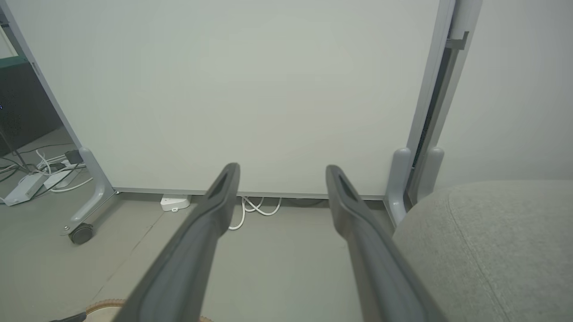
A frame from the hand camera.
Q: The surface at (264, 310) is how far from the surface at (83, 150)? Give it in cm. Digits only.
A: 73.3
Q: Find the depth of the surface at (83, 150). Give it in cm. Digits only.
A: 68.2
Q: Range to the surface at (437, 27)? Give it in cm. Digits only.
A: 41.1
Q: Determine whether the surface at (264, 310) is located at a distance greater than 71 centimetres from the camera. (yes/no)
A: No.
